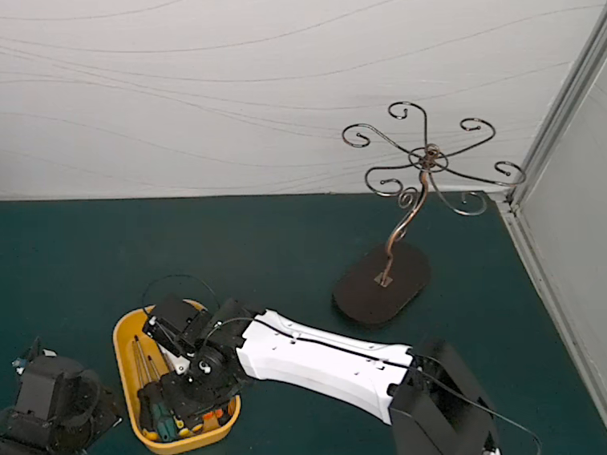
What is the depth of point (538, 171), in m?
1.182
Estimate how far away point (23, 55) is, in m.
1.007
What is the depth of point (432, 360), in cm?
53.9
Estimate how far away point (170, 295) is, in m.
0.726
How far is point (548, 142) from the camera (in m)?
1.133
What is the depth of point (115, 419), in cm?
73.8
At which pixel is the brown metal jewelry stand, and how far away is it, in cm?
(386, 283), 107.2 cm
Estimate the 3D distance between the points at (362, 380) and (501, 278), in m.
0.689
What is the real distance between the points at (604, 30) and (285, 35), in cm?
51.9
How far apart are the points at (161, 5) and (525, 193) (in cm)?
84.1
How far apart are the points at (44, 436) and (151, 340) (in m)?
0.178
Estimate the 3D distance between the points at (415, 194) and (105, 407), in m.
0.566
